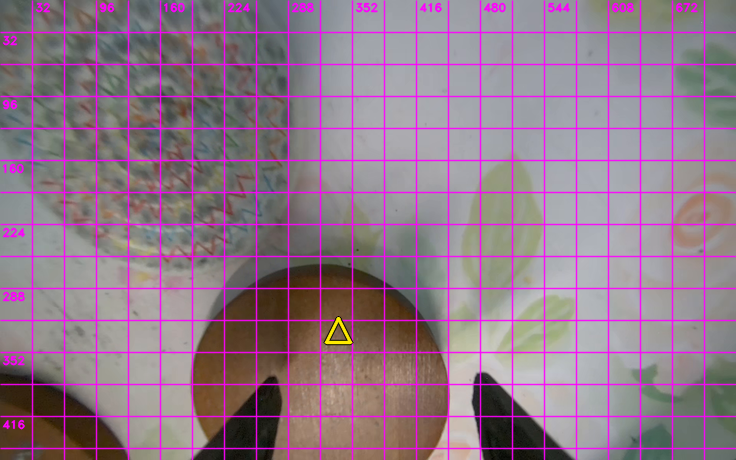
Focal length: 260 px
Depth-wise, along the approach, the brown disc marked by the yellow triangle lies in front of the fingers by 0.5 inches.
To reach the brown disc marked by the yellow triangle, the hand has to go left.
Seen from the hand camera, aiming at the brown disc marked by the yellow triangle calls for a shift up.
